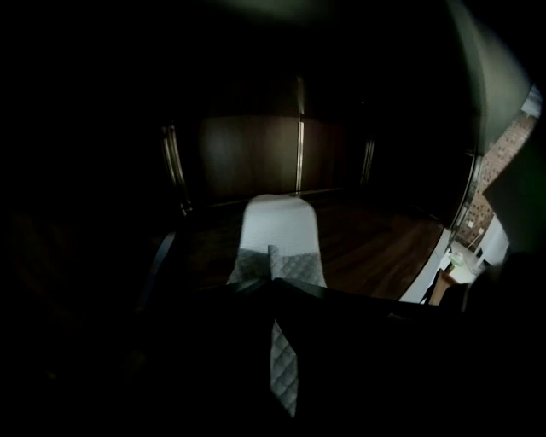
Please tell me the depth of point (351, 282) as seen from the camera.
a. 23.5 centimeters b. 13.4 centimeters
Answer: b
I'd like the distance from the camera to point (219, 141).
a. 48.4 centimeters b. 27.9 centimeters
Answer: b
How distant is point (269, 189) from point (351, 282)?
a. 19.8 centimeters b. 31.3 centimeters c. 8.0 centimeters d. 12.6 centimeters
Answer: b
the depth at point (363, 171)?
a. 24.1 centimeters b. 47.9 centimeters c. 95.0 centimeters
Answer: b
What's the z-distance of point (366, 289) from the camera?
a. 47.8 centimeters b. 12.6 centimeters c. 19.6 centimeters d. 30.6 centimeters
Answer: b
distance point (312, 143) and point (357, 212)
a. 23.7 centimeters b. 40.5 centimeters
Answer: a
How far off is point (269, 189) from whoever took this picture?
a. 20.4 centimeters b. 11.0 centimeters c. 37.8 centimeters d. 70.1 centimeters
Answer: c
